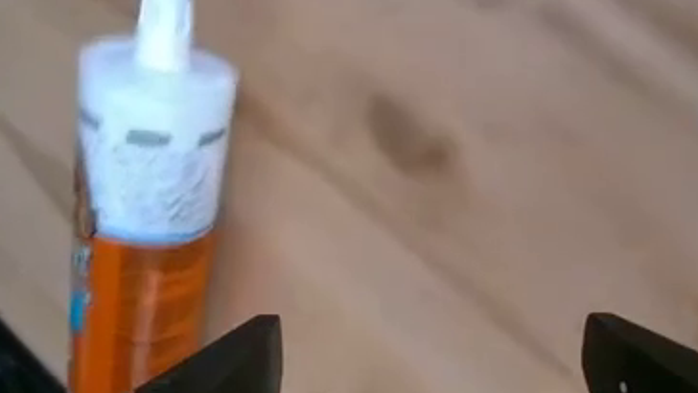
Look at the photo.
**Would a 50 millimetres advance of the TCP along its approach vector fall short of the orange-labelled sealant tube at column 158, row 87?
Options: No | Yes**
Yes

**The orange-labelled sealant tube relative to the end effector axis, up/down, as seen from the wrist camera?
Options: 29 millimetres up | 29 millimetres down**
29 millimetres up

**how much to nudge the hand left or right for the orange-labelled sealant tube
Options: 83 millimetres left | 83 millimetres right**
83 millimetres left

